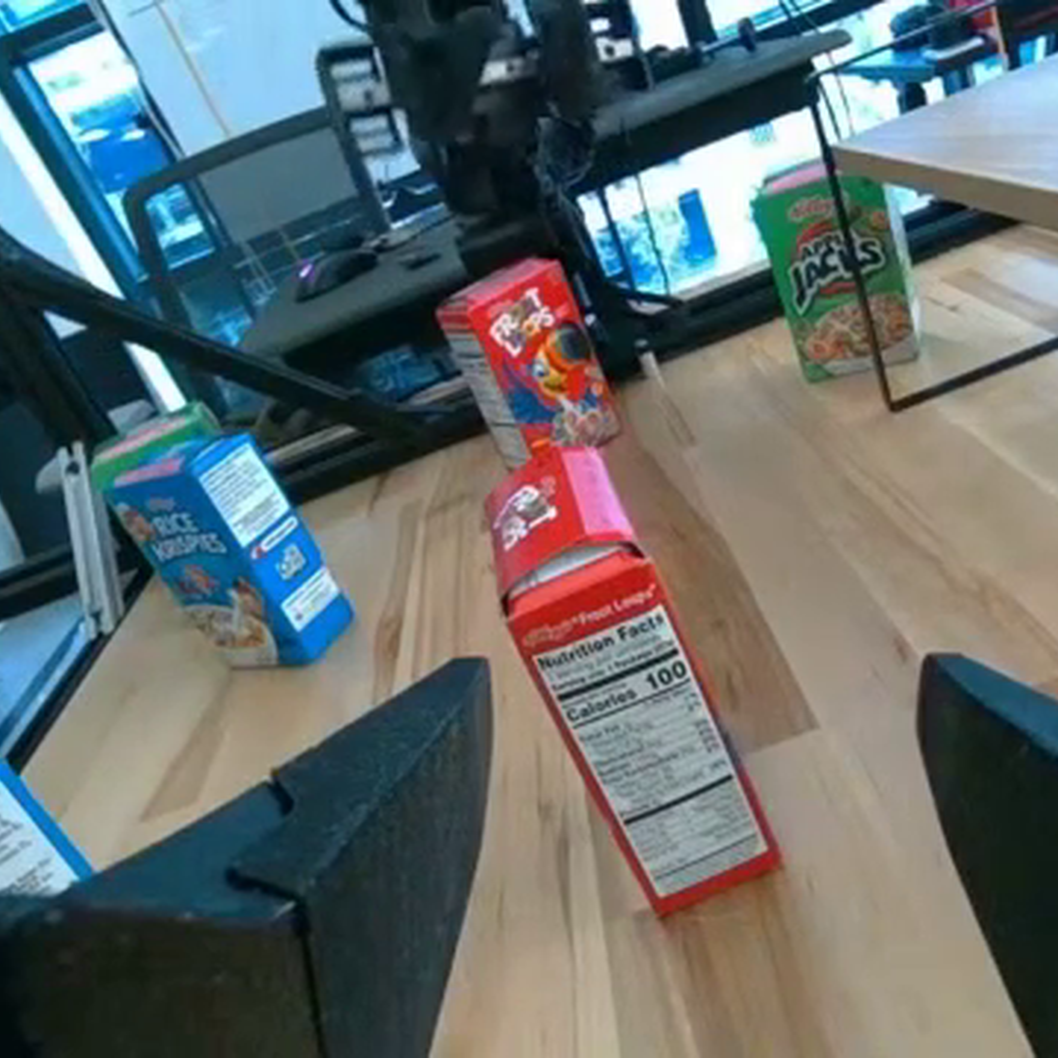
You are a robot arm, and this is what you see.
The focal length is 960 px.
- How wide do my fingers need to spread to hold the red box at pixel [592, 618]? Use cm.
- A gripper closing on the red box at pixel [592, 618] needs an opening of about 3.9 centimetres.
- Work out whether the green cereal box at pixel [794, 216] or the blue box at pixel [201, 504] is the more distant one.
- Of the green cereal box at pixel [794, 216] and the blue box at pixel [201, 504], the more distant from the viewpoint is the green cereal box.
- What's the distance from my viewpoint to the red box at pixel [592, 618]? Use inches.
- The range from the camera to the red box at pixel [592, 618] is 9.3 inches.
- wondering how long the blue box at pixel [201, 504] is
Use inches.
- The physical length of the blue box at pixel [201, 504] comes to roughly 5.0 inches.
